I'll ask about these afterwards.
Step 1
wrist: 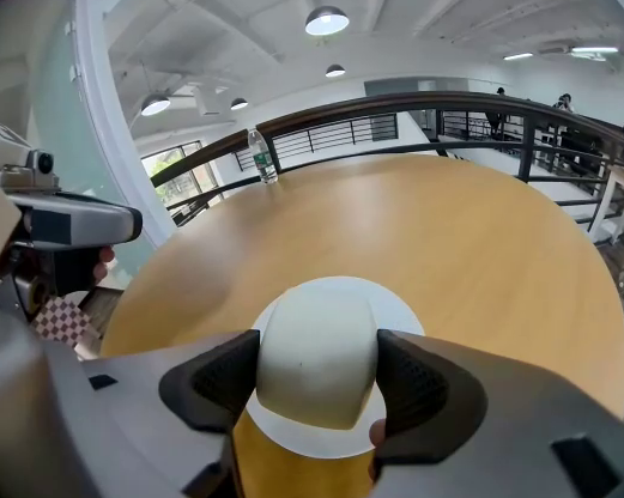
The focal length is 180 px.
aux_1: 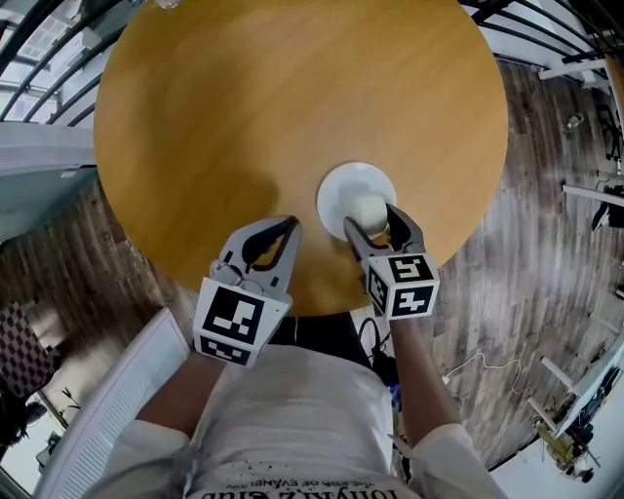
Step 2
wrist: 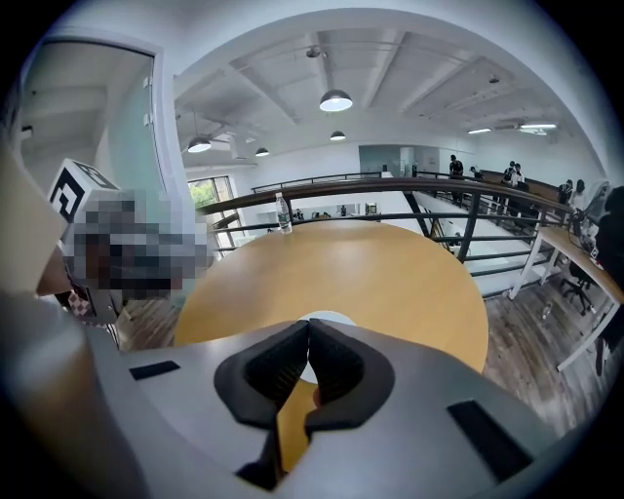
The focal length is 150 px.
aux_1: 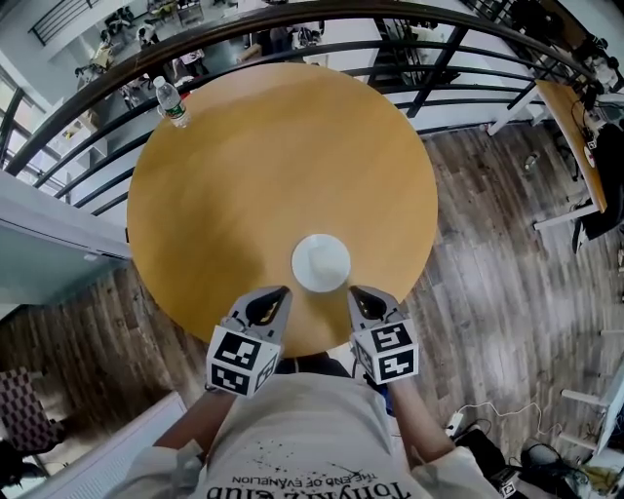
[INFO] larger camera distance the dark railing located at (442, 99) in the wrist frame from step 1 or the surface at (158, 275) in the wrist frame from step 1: the dark railing located at (442, 99) in the wrist frame from step 1
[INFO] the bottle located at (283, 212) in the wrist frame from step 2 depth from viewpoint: 76.0 centimetres
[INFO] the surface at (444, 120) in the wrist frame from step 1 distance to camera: 406.9 centimetres
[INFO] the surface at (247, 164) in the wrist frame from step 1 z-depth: 573.0 centimetres
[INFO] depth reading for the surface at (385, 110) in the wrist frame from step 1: 57.1 centimetres
